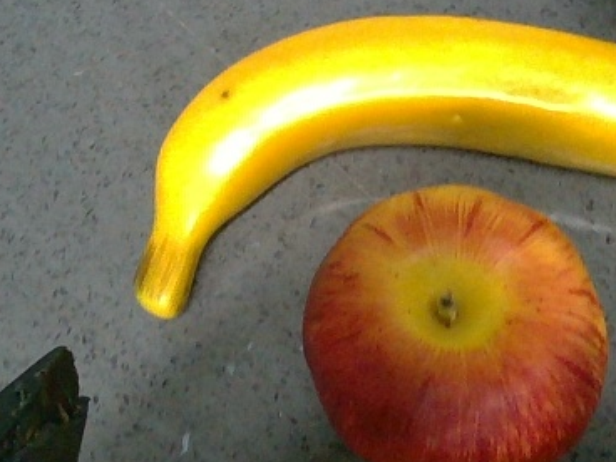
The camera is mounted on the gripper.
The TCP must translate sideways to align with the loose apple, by 2.7 cm to the right.
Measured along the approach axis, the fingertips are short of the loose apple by 2.9 cm.
